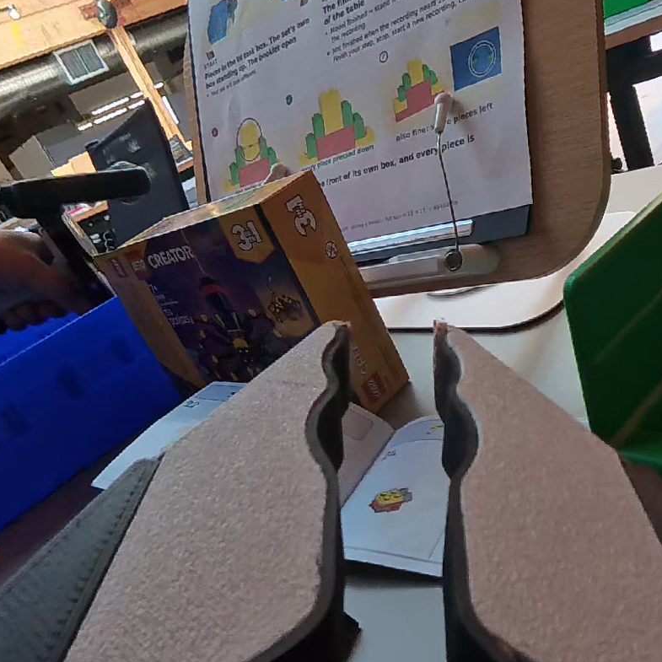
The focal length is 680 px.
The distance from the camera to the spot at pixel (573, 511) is 83 mm.
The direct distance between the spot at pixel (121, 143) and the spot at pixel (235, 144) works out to 1405 mm.
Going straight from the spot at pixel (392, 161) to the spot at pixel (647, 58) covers 1489 mm.
